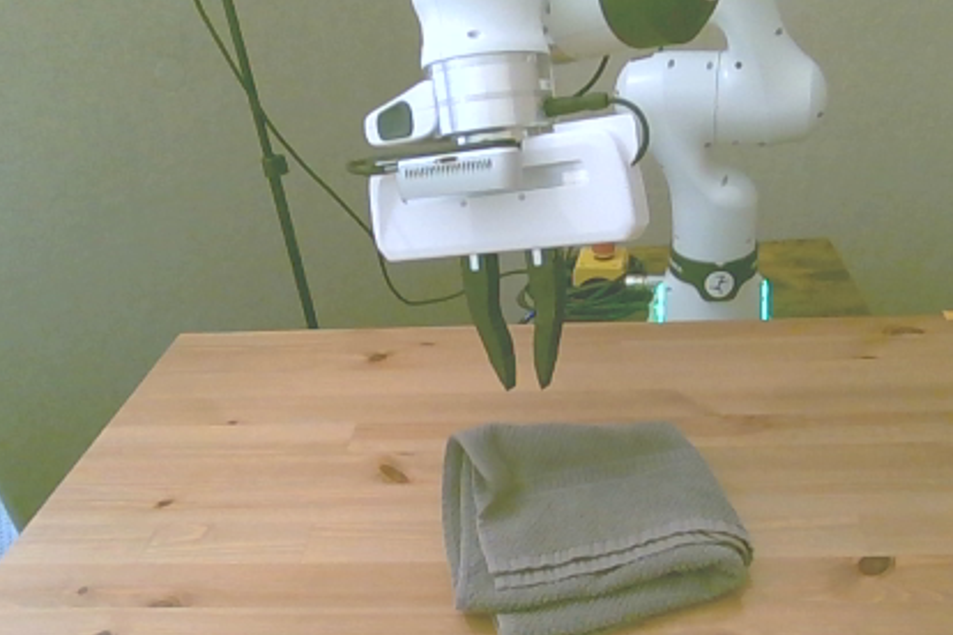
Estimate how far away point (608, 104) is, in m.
0.58
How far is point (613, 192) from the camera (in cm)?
58.4
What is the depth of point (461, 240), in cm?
63.2
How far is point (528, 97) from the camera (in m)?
0.58
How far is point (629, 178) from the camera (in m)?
0.58
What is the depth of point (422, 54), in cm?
59.0
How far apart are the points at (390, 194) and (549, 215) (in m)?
0.12
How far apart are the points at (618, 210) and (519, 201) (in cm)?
7.0
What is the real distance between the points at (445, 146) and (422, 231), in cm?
6.2
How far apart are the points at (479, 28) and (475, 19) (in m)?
0.006
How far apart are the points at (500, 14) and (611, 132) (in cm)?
10.0
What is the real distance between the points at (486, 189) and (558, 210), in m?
0.05
